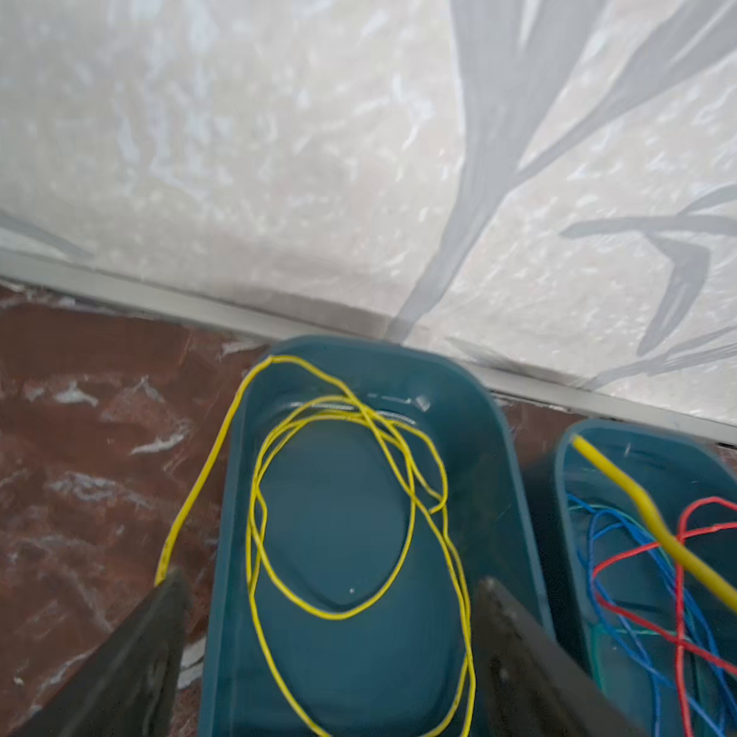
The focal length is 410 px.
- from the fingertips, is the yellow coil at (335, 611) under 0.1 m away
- nope
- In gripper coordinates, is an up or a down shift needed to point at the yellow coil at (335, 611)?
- down
